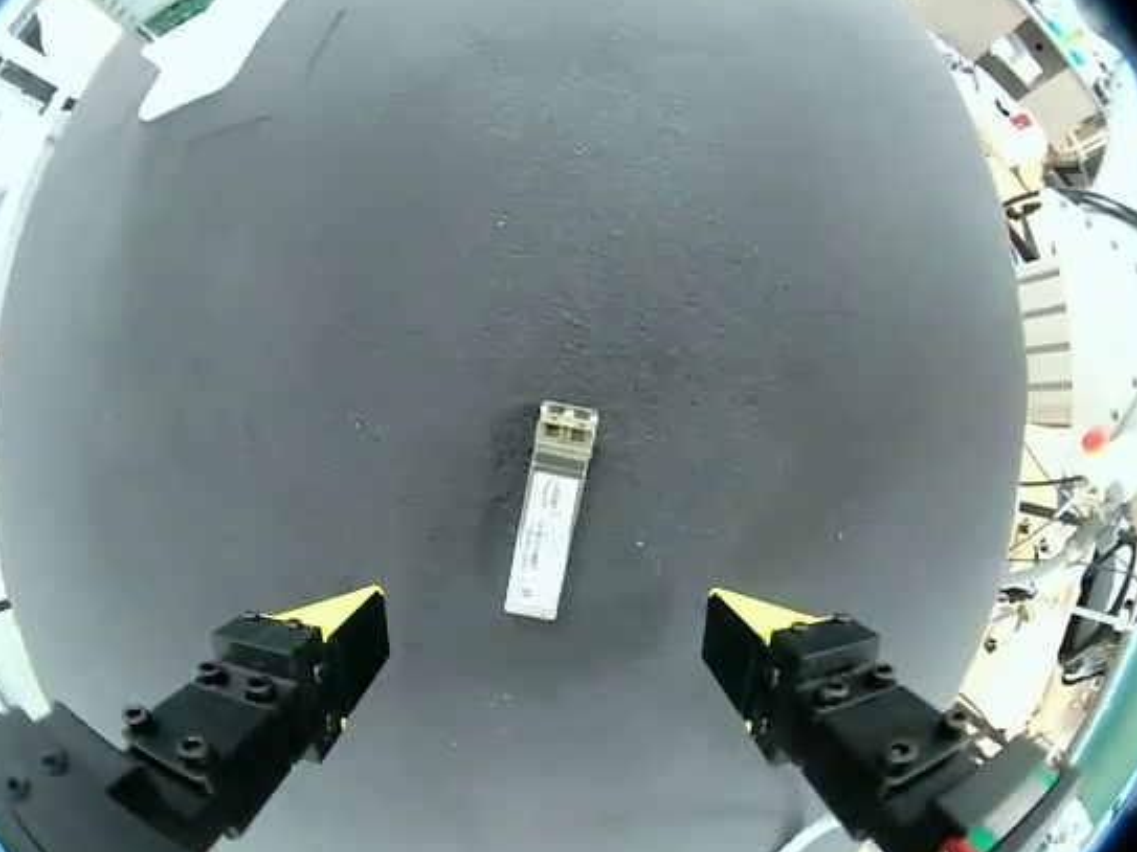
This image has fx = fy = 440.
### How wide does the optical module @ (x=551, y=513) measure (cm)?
about 1.3 centimeters

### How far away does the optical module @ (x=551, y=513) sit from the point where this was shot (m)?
about 0.107 meters

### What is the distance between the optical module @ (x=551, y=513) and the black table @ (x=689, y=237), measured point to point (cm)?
about 8.3 centimeters

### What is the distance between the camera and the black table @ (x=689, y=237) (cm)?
about 10.8 centimeters

